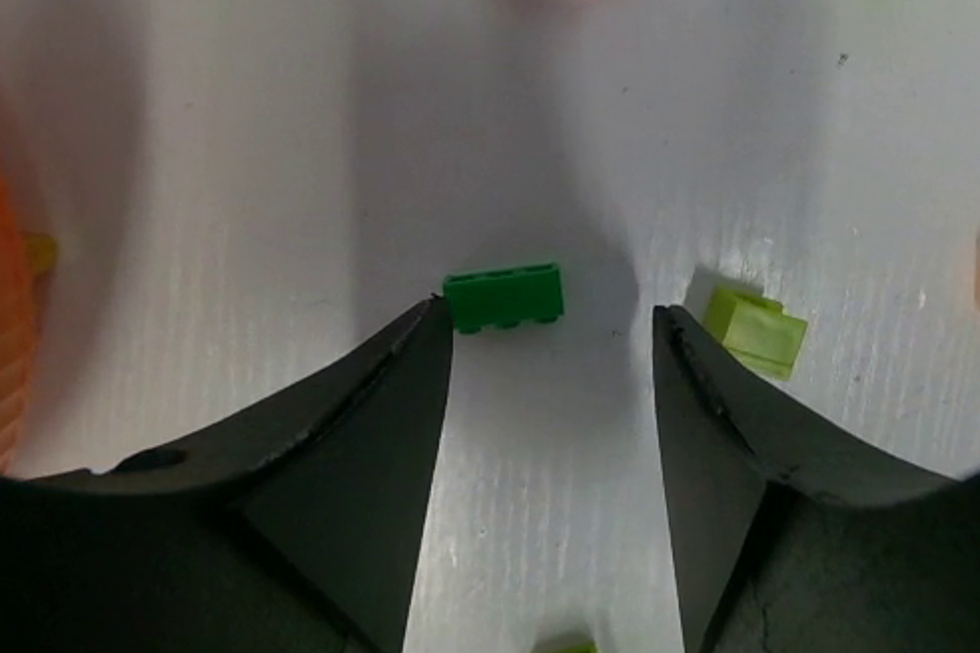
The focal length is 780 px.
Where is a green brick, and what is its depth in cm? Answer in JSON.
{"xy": [509, 296], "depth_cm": 15.8}
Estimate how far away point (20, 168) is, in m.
0.152
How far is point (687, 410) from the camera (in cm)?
10.3
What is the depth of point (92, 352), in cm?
15.8
